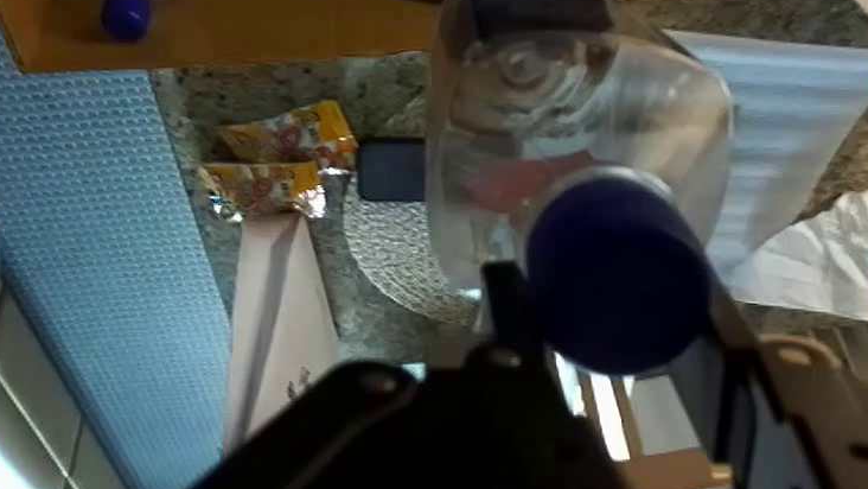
Would the blue cap seen at (617, 275) be left of centre in a horizontally flipped copy of this image?
Options: no | yes

yes

Which side of the photo, top or bottom, should a crop start from so that the bottle seen at (575, 112) disappears before the blue cap seen at (617, 275)?
Options: bottom | top

top

Using top-left origin pixel coordinates, which of the blue cap seen at (617, 275) or the bottle seen at (575, 112) has the maximum vertical coordinate?
Options: the blue cap | the bottle

the blue cap

